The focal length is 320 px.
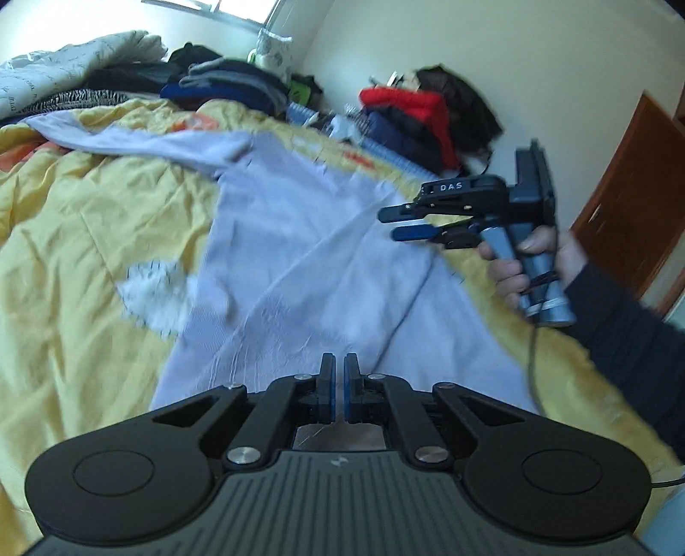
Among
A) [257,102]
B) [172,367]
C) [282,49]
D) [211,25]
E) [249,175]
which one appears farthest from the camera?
[282,49]

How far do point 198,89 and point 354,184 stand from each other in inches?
17.81

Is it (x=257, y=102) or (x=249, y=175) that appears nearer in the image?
(x=249, y=175)

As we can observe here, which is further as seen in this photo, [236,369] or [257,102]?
[257,102]

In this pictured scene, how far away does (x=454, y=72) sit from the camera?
185.3cm

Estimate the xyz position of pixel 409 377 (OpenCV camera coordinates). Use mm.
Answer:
(50, 65, 218)

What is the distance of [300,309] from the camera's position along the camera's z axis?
0.223 metres

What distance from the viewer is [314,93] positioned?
7.897 feet

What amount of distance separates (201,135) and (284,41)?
202.2 centimetres

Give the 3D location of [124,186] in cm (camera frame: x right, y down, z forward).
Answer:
(-19.6, -9.1, 23.7)

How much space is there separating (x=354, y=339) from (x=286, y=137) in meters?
0.508

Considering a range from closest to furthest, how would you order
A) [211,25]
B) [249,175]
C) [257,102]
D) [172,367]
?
[172,367]
[249,175]
[257,102]
[211,25]

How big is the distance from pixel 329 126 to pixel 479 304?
724mm

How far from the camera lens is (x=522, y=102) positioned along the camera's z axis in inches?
67.92

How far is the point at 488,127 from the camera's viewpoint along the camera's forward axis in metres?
1.772

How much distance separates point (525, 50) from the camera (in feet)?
5.036

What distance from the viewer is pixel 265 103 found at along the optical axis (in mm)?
631

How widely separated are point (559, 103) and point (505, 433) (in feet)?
8.284

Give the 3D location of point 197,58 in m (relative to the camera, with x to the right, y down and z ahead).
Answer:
(-0.425, -0.684, 0.719)

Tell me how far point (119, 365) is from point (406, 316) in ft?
0.742

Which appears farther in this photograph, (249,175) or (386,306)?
(249,175)

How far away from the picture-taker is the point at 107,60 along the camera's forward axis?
0.522 metres

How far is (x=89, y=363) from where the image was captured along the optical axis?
122 mm
